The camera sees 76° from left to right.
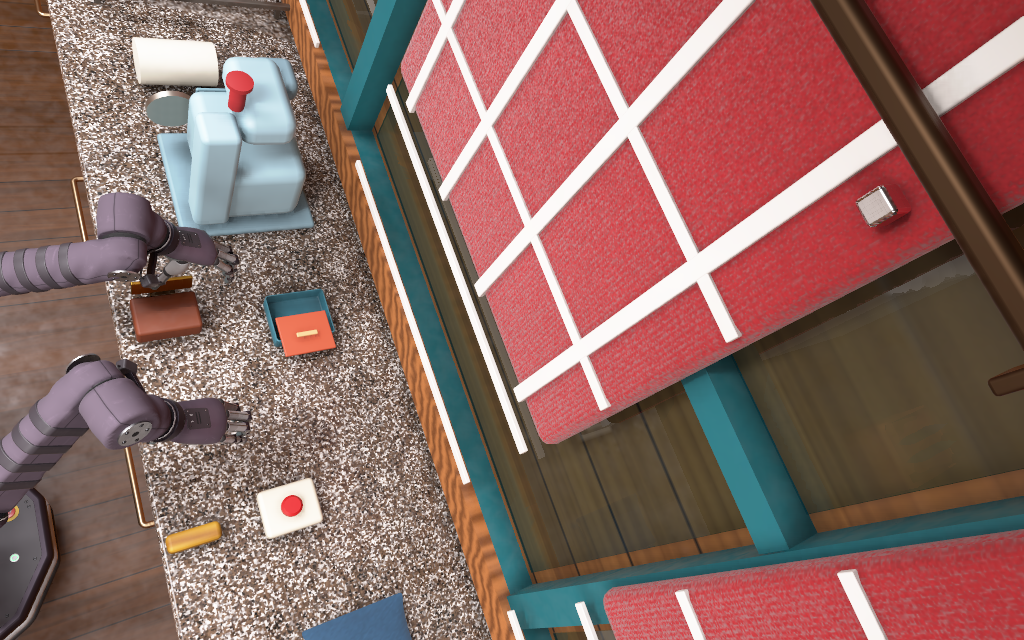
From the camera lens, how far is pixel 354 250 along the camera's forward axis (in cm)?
175.8

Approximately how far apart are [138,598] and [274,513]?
997mm

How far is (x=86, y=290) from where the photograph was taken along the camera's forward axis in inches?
90.19

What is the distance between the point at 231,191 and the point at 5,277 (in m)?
0.54

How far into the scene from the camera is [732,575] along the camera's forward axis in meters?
0.84

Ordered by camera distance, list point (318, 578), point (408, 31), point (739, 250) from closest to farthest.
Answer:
point (739, 250) < point (318, 578) < point (408, 31)

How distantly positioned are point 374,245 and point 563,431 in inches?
32.11

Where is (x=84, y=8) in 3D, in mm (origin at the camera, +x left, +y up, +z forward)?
(1107, 807, 1696)

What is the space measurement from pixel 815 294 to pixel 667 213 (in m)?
0.21

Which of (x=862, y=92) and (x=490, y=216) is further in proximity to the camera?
(x=490, y=216)

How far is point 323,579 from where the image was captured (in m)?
1.39

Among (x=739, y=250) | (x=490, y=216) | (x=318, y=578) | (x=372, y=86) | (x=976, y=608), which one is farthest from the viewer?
(x=372, y=86)

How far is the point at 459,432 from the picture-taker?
1532mm

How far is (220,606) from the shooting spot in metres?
1.29

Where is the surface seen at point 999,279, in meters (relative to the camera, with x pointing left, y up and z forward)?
(-0.353, 0.029, 0.475)

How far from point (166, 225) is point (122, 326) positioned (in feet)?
1.32

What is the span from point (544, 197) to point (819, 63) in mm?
467

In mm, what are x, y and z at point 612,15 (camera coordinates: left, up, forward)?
(-129, 391, 842)

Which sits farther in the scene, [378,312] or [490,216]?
[378,312]

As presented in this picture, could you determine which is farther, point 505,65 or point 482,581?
point 482,581

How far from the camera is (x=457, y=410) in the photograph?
1.55 meters

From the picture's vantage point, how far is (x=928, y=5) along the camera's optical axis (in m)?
0.55

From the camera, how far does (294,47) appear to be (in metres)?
1.95
